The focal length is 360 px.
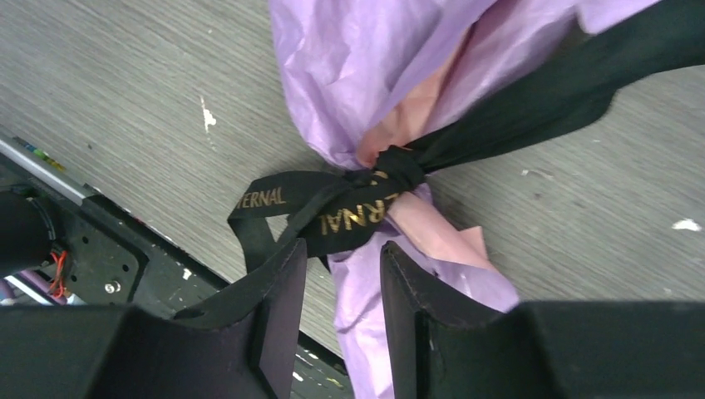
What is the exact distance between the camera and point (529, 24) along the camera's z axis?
0.435 ft

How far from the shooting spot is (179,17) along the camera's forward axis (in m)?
0.225

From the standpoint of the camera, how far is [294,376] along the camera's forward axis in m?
0.267

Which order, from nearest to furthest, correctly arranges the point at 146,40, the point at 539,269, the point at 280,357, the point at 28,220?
the point at 280,357 < the point at 539,269 < the point at 146,40 < the point at 28,220

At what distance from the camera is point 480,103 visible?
0.475 ft

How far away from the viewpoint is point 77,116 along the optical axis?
0.264 meters

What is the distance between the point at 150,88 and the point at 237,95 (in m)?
0.067

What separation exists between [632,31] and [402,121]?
89 millimetres

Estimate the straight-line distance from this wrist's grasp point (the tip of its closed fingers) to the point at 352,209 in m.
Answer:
0.019

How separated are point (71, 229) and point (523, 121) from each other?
323mm

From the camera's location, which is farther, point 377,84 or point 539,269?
point 539,269

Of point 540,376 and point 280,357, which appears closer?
point 540,376

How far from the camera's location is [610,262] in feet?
0.643

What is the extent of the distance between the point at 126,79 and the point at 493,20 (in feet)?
0.771

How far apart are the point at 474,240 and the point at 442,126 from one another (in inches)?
2.46

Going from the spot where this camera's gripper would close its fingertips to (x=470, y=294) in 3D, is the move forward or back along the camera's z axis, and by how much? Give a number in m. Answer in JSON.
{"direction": "forward", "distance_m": 0.021}

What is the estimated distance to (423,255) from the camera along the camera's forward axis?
167 mm

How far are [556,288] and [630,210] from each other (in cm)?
5.7

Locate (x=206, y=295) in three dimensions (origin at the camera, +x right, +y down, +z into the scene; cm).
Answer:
(-10.7, 6.9, 27.0)

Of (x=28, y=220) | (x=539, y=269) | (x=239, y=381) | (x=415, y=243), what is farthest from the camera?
(x=28, y=220)

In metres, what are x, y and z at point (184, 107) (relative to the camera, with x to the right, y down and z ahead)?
(-0.109, -0.064, 0.239)

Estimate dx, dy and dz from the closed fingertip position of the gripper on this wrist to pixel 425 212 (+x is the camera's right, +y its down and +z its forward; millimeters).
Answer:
(37, -14, 12)

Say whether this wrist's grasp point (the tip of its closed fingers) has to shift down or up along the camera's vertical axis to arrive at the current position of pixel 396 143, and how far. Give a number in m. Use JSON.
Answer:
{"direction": "up", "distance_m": 0.045}

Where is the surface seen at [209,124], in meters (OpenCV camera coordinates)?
(-0.092, -0.053, 0.238)

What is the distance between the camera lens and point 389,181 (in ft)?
0.525

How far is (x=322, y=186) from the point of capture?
6.90 inches

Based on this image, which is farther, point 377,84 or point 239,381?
point 377,84
